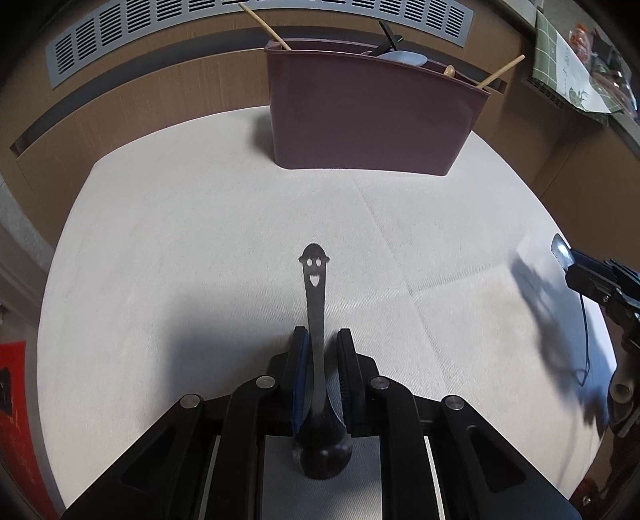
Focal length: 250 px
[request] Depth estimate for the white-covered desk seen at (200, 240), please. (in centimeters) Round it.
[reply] Approximately 15 cm.
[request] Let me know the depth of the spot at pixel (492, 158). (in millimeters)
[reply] Approximately 272 mm.
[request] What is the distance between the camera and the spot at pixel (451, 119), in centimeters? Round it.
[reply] Approximately 16 cm.
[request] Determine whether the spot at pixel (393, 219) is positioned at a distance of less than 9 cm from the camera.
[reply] No.
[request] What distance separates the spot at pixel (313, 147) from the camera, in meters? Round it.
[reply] Approximately 0.18 m.
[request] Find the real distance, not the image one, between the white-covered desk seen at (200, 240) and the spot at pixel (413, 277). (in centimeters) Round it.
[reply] Approximately 15 cm.
